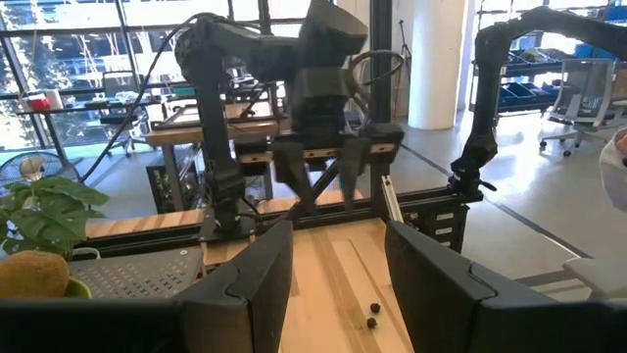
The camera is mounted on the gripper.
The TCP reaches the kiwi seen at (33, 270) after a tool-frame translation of 23.3 centimetres left, 9.6 centimetres down and 11.1 centimetres forward.
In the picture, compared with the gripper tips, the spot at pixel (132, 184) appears higher.
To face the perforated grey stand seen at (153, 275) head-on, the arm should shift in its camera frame down.
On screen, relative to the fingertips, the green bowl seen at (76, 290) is lower.
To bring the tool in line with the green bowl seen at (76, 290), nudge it left.
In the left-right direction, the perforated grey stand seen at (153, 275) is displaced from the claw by 21.7 centimetres left.
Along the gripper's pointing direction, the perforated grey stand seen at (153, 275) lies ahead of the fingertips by 23.7 centimetres.
